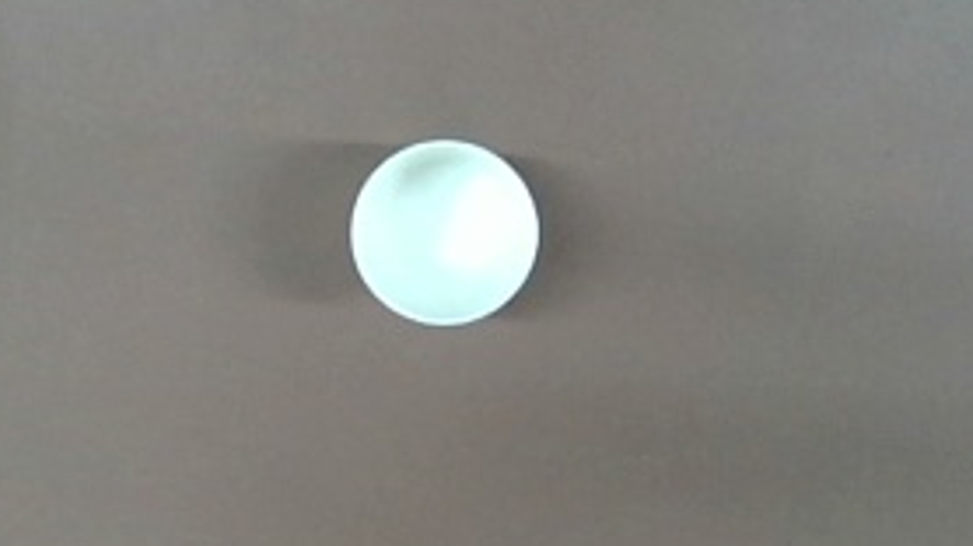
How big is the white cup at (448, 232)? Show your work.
Real size ≈ 8.0 cm
Opposite edges: (351, 232), (537, 232)
Size in the image = 537 − 351 = 186 px
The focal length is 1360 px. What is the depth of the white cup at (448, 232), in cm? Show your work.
Depth = focal length × real size ÷ size in the image = 1360 × 8.0 ÷ 186 = 58.5 cm
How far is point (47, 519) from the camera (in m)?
0.671
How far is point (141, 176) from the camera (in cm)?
64.8
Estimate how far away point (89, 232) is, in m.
0.652
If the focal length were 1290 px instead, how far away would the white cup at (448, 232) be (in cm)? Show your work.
Depth = focal length × real size ÷ size in the image = 1290 × 8.0 ÷ 186 = 55.5 cm
